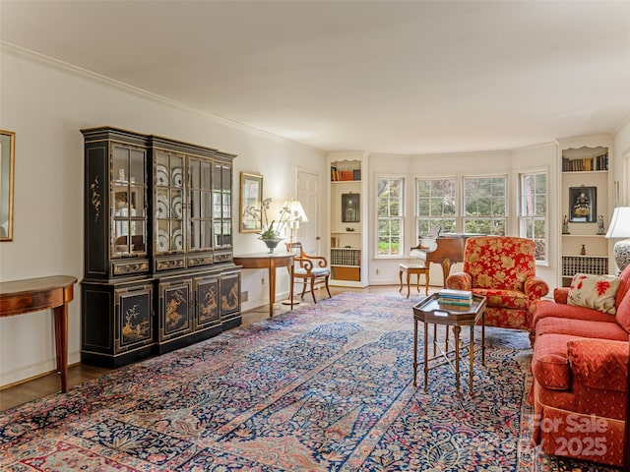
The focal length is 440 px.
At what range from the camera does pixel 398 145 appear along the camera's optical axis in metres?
7.49

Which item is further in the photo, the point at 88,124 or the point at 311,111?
the point at 311,111

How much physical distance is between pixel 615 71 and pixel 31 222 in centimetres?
508

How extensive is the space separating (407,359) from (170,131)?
345 cm

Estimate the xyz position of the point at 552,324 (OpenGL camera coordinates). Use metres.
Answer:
(1.71, -0.64, -3.13)

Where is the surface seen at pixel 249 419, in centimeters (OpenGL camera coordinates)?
(-41, -114, -271)

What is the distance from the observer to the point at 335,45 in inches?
128

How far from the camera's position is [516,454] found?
2.27 meters

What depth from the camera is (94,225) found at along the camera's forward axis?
12.4 ft

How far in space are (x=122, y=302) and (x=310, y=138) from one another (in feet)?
13.8

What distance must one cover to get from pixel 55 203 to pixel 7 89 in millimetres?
915

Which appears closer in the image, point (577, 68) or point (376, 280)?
point (577, 68)

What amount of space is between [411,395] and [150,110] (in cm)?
376

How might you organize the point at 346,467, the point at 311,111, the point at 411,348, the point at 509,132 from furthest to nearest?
the point at 509,132 > the point at 311,111 > the point at 411,348 > the point at 346,467

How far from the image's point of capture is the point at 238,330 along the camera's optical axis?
4926 mm

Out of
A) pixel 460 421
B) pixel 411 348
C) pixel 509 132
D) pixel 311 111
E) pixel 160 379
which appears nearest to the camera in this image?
pixel 460 421

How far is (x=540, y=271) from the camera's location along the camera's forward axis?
294 inches

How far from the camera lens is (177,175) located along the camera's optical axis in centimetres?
436

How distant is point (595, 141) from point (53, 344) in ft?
24.4

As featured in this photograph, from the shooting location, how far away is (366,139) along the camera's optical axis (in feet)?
23.0

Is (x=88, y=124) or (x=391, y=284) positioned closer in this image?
(x=88, y=124)

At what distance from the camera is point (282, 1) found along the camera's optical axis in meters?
2.59

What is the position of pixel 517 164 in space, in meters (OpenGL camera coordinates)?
(3.62, 1.28, -7.80)
